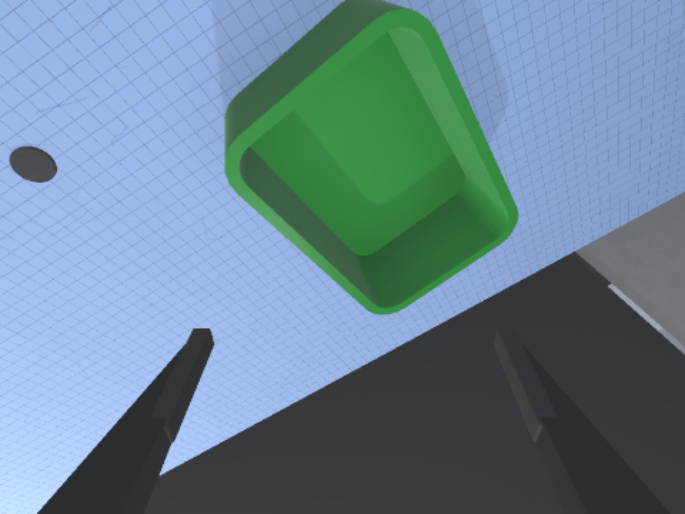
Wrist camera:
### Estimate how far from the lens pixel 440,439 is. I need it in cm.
approximately 61.0 centimeters

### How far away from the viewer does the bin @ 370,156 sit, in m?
approximately 0.251 meters

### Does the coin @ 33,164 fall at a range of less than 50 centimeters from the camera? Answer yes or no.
yes

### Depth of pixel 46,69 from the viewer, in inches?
approximately 7.5 inches

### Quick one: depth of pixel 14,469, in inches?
approximately 14.3 inches

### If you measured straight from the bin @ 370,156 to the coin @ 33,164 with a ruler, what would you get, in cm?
approximately 18.6 centimeters

